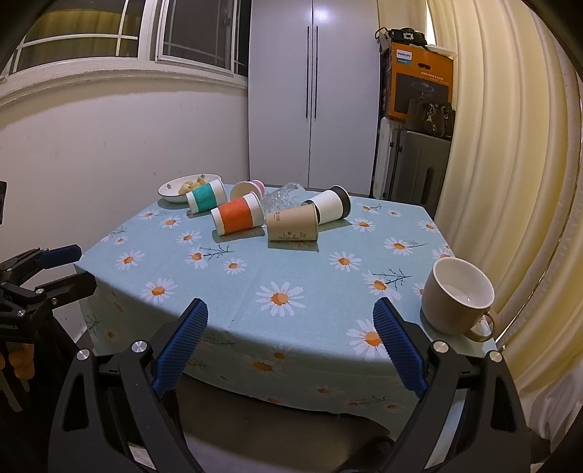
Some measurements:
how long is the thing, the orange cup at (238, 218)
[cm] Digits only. 9.3
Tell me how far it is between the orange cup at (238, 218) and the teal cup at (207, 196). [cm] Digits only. 14.7
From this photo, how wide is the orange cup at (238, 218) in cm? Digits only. 6.3
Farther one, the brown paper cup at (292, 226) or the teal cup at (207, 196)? teal cup
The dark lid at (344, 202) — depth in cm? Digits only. 45.6
